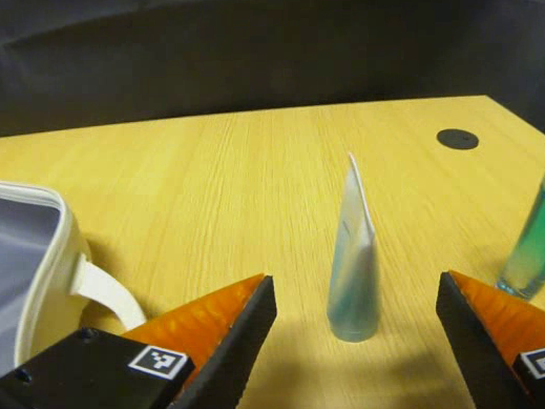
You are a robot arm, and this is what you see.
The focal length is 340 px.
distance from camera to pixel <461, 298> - 11.2 cm
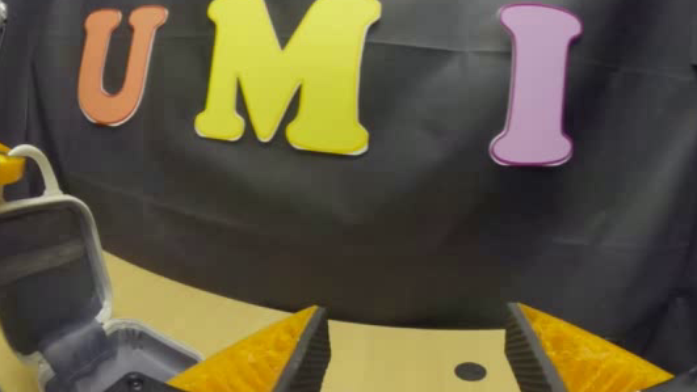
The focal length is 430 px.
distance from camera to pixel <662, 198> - 67.8 cm
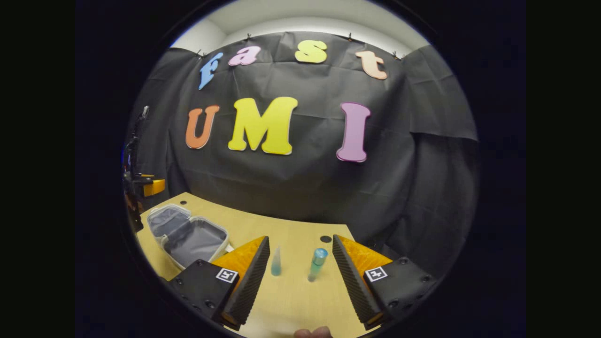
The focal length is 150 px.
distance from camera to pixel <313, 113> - 67.6 cm
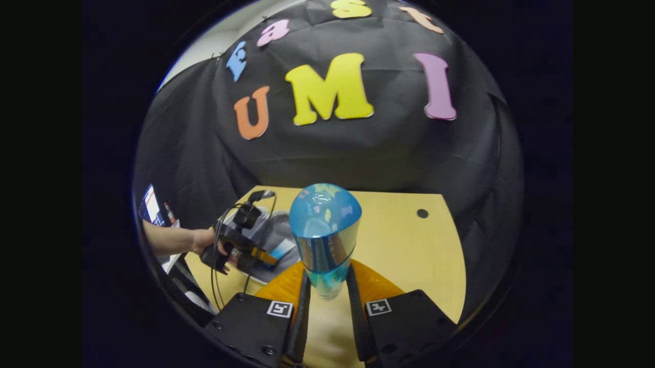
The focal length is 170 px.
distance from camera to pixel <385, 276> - 34.7 cm
